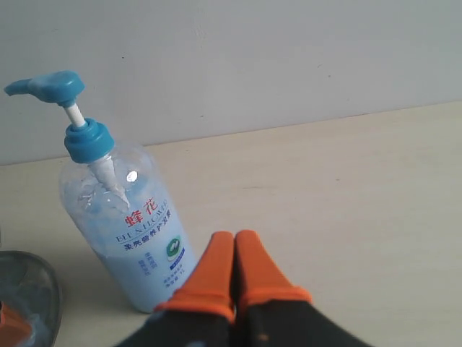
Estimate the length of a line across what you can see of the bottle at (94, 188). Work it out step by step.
Actual size ≈ 8.1 cm
Edges: (65, 208), (148, 154)
Size in the image = √((148 - 65)² + (208 - 154)²) = 99 px
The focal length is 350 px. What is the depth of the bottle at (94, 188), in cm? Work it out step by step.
Distance from the camera = focal length · actual size / size in the image = 350 · 8.1 / 99 = 28.6 cm
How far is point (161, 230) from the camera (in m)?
0.327
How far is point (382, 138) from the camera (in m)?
0.530
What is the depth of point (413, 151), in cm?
49.6
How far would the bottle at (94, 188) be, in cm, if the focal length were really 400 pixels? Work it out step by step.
Distance from the camera = focal length · actual size / size in the image = 400 · 8.1 / 99 = 32.7 cm
